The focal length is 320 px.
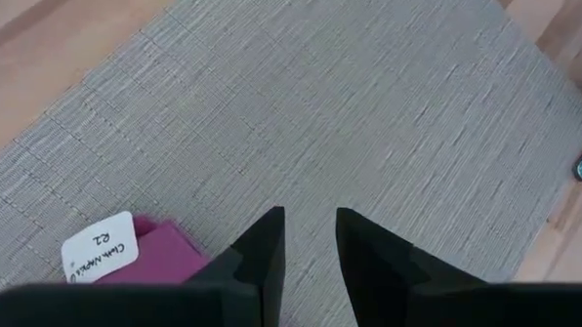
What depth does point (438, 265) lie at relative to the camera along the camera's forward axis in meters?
0.066

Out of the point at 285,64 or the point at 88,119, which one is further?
the point at 285,64

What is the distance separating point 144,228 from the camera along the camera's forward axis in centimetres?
20.8

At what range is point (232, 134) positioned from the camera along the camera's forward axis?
0.236m

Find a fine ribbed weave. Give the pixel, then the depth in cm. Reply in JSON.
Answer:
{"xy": [362, 118], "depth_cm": 26.4}

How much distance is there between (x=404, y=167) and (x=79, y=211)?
9.64 inches

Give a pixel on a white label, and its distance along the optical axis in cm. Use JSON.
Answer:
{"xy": [99, 246], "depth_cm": 19.9}

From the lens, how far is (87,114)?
0.214 meters

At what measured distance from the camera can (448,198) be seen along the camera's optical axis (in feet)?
0.899

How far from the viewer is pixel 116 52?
224mm

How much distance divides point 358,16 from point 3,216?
0.988ft

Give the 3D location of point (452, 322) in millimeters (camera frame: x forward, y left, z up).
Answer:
(47, -24, -24)

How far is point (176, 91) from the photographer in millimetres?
231

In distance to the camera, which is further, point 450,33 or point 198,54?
point 450,33

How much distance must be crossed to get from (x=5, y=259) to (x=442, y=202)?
0.319 m

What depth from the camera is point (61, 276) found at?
196 millimetres

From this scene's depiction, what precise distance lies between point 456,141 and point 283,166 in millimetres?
161

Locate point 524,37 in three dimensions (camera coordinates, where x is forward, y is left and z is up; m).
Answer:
(0.322, -0.236, 0.127)
